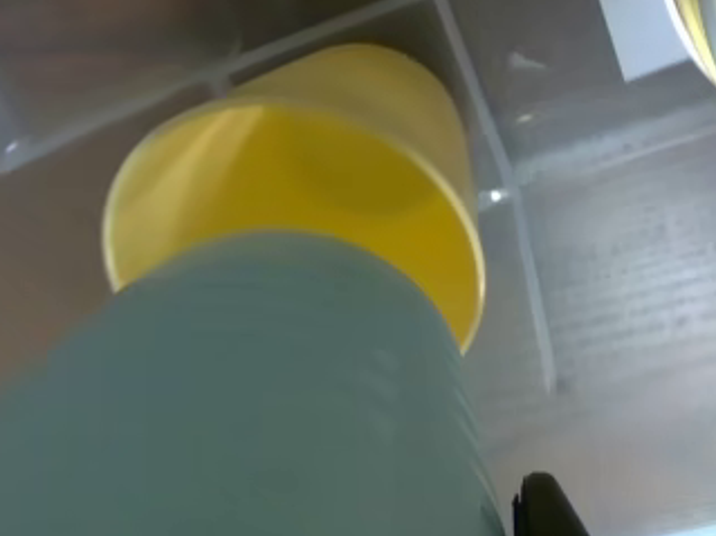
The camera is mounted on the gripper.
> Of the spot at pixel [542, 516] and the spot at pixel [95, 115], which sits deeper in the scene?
the spot at pixel [95, 115]
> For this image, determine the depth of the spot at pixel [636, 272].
9 in or so.
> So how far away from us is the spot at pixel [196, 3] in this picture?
Roughly 9 in.
